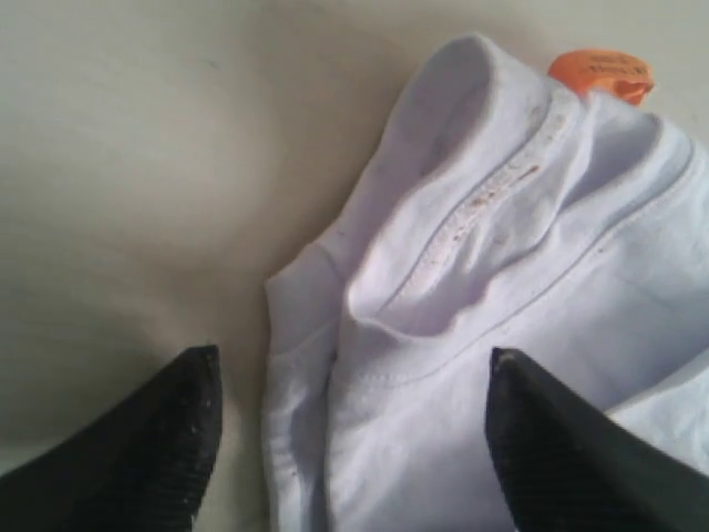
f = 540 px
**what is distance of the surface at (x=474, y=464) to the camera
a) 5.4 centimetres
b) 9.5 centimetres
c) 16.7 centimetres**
c

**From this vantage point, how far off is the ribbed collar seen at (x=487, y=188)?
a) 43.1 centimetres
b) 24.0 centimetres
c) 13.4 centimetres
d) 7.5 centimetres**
c

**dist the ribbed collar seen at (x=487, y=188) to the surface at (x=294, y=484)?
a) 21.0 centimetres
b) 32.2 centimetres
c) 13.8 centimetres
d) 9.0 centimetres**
d

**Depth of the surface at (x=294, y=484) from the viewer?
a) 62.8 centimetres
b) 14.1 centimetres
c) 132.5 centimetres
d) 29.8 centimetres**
b

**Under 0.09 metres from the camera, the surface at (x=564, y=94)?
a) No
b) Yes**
a

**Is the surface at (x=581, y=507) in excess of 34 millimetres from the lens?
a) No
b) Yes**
b

